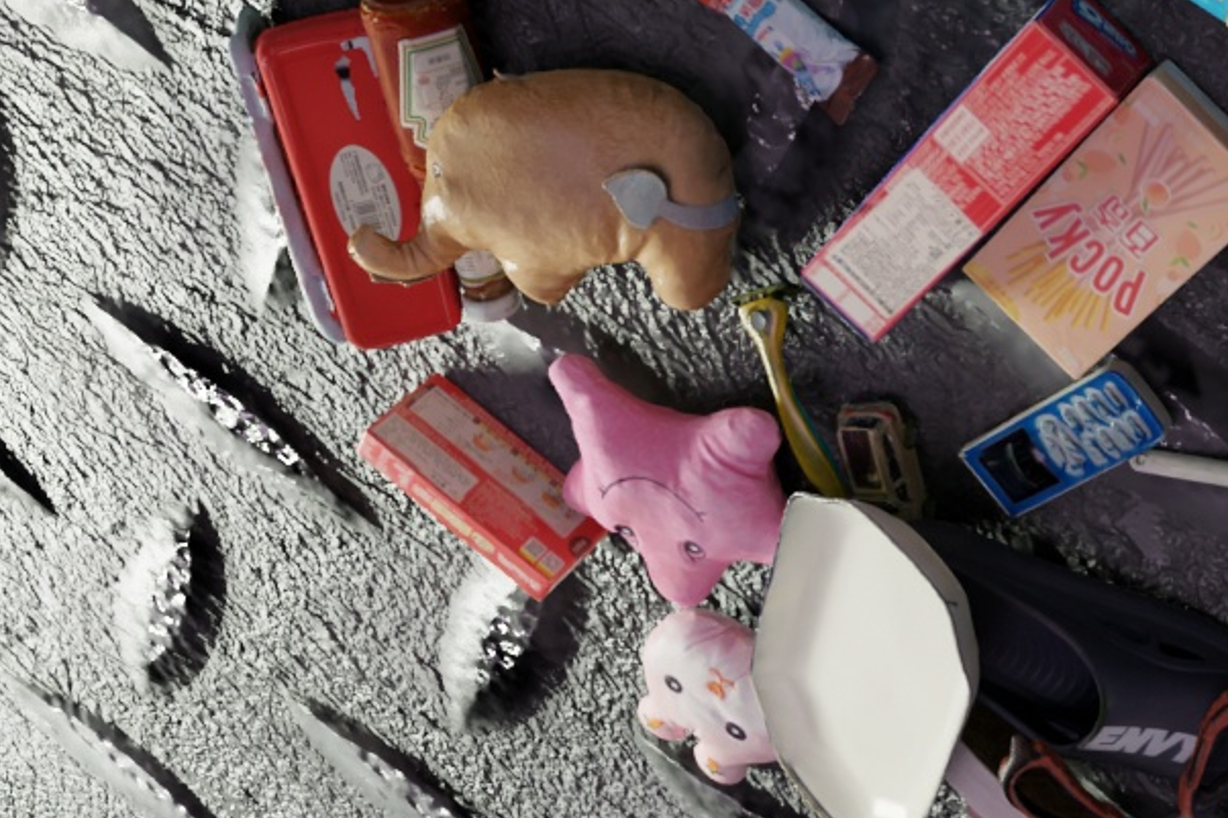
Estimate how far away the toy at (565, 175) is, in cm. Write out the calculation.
Edge pixels: (348, 236), (733, 259)
Actual size across the line of sight ≈ 21.0 cm
Size in the image = √((733 - 348)² + (259 - 236)²) = 386 px
Focal length ≈ 1870 px
Depth = focal length × actual size / size in the image = 1870 × 21.0 / 386 = 101.7 cm
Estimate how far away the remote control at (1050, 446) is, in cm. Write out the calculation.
Edge pixels: (987, 492), (1154, 392)
Actual size across the line of sight ≈ 10.4 cm
Size in the image = √((1154 - 987)² + (492 - 392)²) = 195 px
Depth = focal length × actual size / size in the image = 1870 × 10.4 / 195 = 99.7 cm
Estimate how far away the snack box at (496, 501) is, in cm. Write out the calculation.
Edge pixels: (387, 409), (578, 565)
Actual size across the line of sight ≈ 15.7 cm
Size in the image = √((578 - 387)² + (565 - 409)²) = 247 px
Depth = focal length × actual size / size in the image = 1870 × 15.7 / 247 = 118.9 cm
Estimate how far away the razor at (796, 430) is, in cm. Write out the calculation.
Edge pixels: (762, 288), (818, 494)
Actual size across the line of sight ≈ 12.0 cm
Size in the image = √((818 - 762)² + (494 - 288)²) = 213 px
Depth = focal length × actual size / size in the image = 1870 × 12.0 / 213 = 105.4 cm
